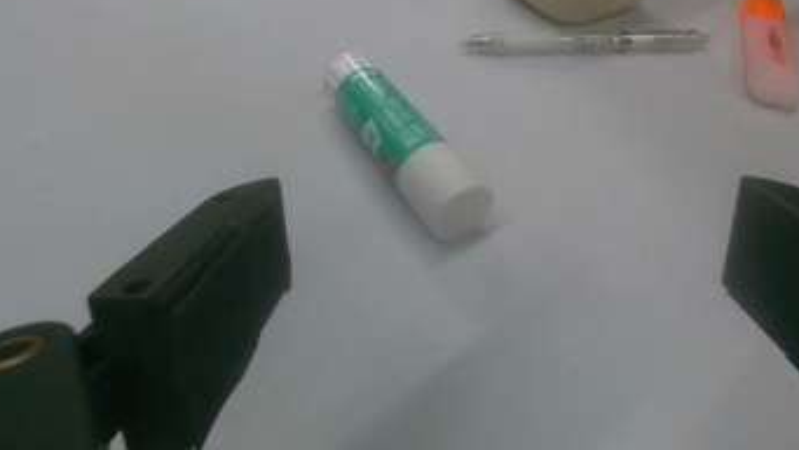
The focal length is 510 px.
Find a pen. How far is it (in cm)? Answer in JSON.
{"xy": [666, 41], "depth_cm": 29.2}
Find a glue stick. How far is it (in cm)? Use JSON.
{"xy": [444, 191], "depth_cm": 17.2}
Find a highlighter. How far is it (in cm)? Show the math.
Location: (776, 85)
Opposite edges: (743, 52), (792, 48)
Size in the image = sqrt((792 - 743)^2 + (52 - 48)^2) = 49 px
Actual size: about 2.6 cm
Distance = focal length * actual size / size in the image = 510 * 2.6 / 49 = 27.1 cm
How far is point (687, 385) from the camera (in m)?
0.153
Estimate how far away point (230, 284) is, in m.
0.072
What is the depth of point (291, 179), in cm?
20.3
